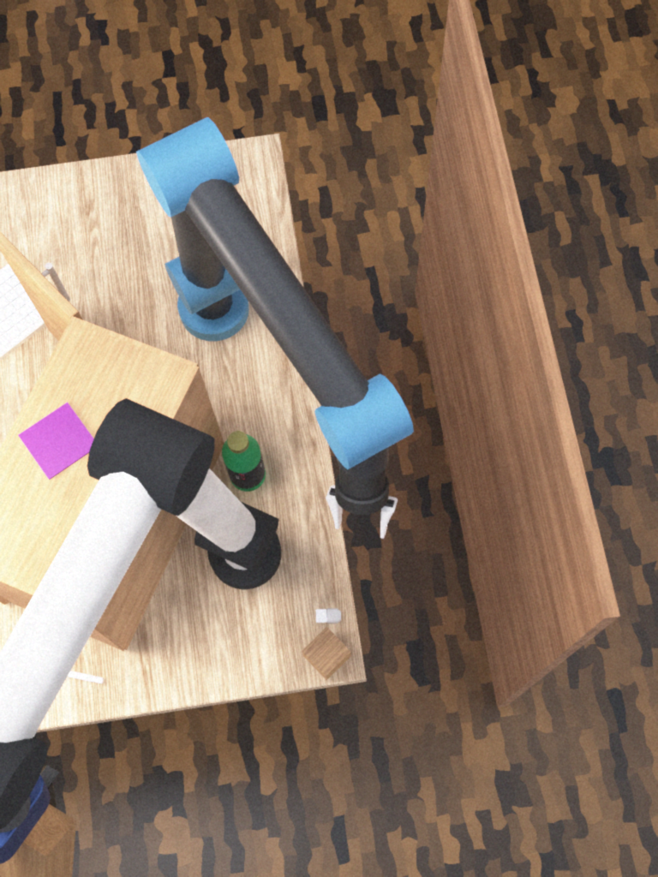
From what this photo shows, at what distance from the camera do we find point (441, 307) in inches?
86.26

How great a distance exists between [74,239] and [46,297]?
37.6 centimetres

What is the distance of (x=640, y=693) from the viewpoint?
223.7 cm

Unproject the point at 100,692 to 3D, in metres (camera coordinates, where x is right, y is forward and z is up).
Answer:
(-0.334, 1.566, -0.372)

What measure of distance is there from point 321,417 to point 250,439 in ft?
0.803

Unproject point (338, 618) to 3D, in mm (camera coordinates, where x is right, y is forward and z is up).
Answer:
(15, 1581, -267)

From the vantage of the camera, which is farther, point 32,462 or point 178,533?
point 178,533

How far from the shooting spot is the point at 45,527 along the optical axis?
133.9 cm

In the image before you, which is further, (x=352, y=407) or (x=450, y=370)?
(x=450, y=370)

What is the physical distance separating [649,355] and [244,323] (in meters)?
1.156

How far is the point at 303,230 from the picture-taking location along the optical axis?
103.72 inches

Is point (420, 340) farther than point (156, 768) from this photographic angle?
Yes

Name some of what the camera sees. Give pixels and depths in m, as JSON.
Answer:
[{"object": "cube", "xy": [326, 653], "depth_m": 1.529}, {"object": "plug", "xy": [328, 616], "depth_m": 1.581}]

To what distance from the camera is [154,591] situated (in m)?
1.615

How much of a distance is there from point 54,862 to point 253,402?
0.788m

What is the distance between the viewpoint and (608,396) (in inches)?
97.13

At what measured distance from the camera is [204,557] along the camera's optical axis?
1632 mm

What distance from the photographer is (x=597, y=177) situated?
105.09 inches
